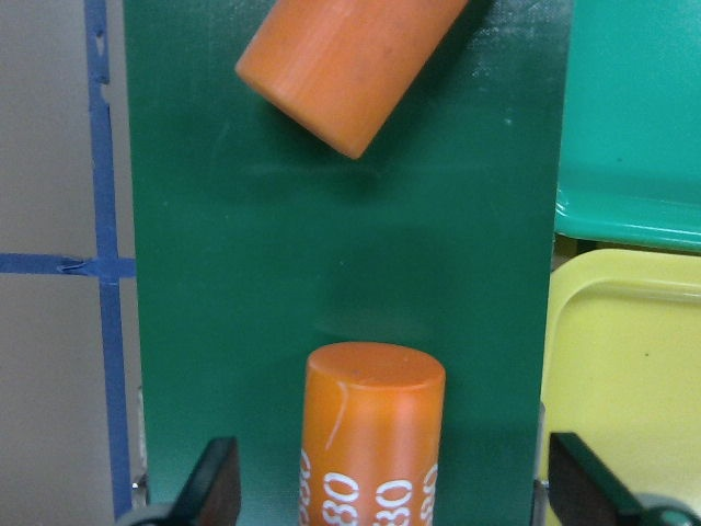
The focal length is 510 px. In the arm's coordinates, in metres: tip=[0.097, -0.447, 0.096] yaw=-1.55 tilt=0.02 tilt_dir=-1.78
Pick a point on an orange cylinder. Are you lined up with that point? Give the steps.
Orange cylinder: at (334, 63)
Spot straight below the gripper: (390, 446)
Offset right in the picture ≈ -0.014 m
Offset up in the picture ≈ 0.112 m
Picture right, in the arm's axes = (cos(yaw), sin(yaw)) = (cos(-1.55), sin(-1.55)) = (0.021, -1.000)
Picture up, in the arm's axes = (-sin(yaw), cos(yaw)) = (1.000, 0.021)
Move = offset right · picture right + offset up · picture up = -0.014 · (0.021, -1.000) + 0.112 · (1.000, 0.021) = (0.112, 0.016) m
Goal = tip + move = (0.097, -0.447) + (0.112, 0.016) = (0.209, -0.431) m
Length of the move = √(0.112² + 0.016²) = 0.113 m
Lined up (within 0.02 m)? 0.113 ≥ 0.02, so no
